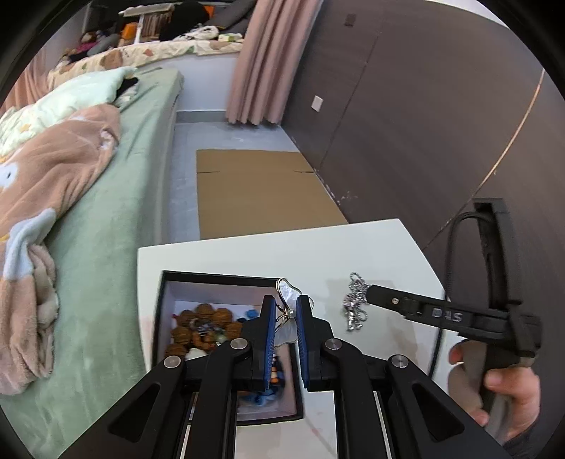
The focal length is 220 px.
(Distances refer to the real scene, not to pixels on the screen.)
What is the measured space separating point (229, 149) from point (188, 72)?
0.675 m

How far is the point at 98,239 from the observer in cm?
20.1

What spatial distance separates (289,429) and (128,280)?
22.5cm

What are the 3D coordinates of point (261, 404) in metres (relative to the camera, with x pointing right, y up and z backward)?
(-0.019, -0.131, -0.144)

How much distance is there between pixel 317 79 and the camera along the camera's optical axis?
3.397 ft

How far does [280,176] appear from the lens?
1.115 metres

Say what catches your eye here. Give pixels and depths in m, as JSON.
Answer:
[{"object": "green-covered bed", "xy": [117, 219], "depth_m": 0.230}, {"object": "flattened cardboard sheet", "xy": [261, 191], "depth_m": 1.007}]

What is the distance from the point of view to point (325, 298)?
0.803 ft

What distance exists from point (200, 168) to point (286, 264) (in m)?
0.957

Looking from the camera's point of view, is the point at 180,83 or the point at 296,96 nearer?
the point at 180,83

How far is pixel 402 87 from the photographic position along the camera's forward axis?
1.912 feet

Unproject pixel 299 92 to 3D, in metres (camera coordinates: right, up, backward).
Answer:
(0.107, 1.054, -1.227)

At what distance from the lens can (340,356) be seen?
0.072 metres

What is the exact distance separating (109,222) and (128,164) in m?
0.151

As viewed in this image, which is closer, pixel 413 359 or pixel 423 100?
pixel 413 359

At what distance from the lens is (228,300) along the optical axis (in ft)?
0.638

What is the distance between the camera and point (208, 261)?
23.1cm
